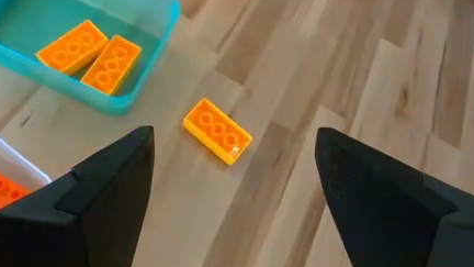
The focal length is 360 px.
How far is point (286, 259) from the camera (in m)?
0.332
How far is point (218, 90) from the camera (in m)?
0.396
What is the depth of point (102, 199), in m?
0.065
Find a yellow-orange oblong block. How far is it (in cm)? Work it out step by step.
Position in the image: (217, 130)
Edges: (190, 109), (242, 153)
Size in pixels = √((242 − 190)² + (153 − 109)²) = 68 px
True size ≈ 6.8 cm
Distance from the camera = focal length × true size / size in pixels = 360 × 6.8 / 68 = 36.0 cm
